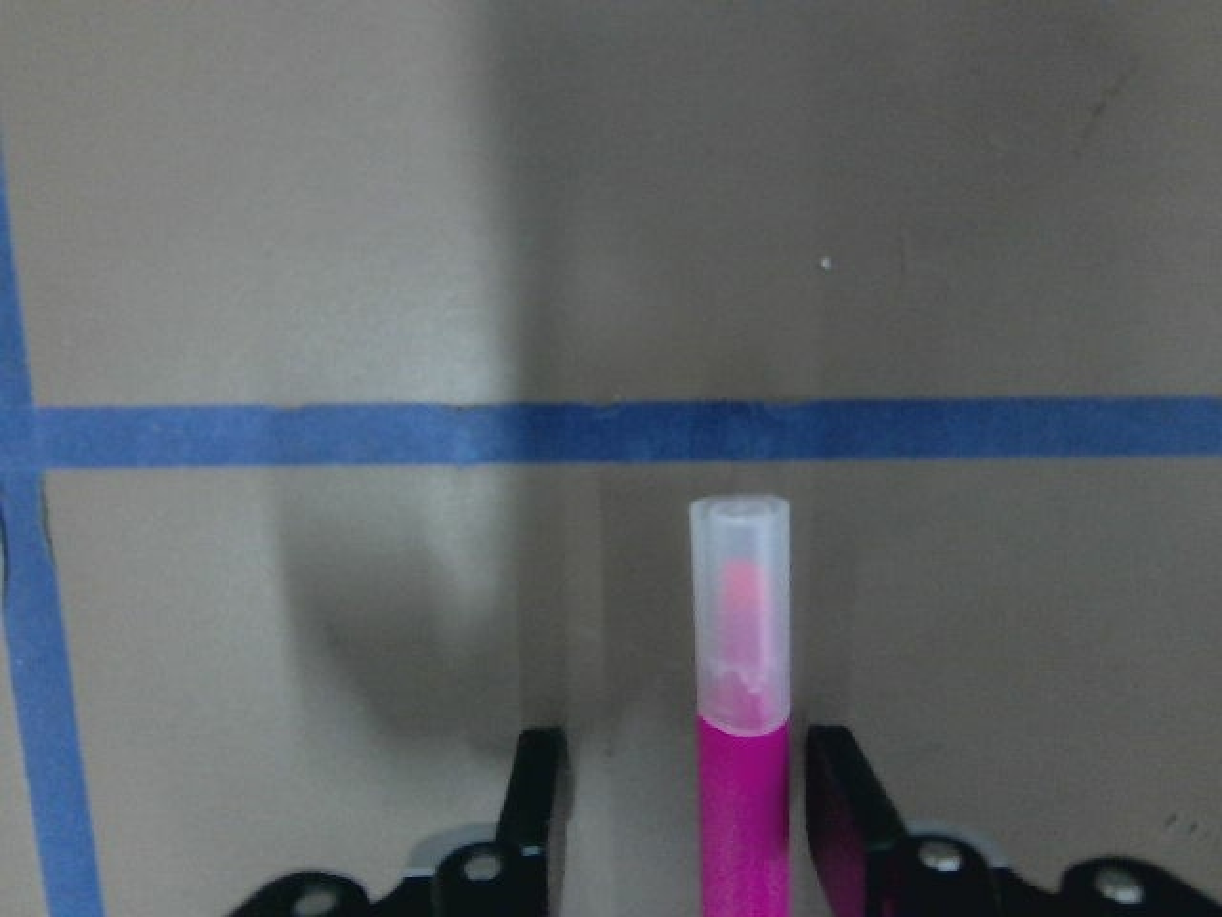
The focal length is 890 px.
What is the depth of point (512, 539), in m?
0.147
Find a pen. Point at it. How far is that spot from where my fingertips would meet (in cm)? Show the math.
Where the fingertips would meet: pixel (684, 779), depth ≈ 16.0 cm
Pen: pixel (739, 533), depth ≈ 13.8 cm
Forward = object depth - fingertip depth = 13.8 - 16.0 = -2.2 cm
Right of the fingertips ≈ 0.7 cm
Down from the fingertips ≈ -4.6 cm
Total distance = √(forward² + right² + down²) = √((-2.2)² + 0.7² + (-4.6)²) = 5.1 cm
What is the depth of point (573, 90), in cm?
13.3
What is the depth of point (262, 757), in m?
0.153
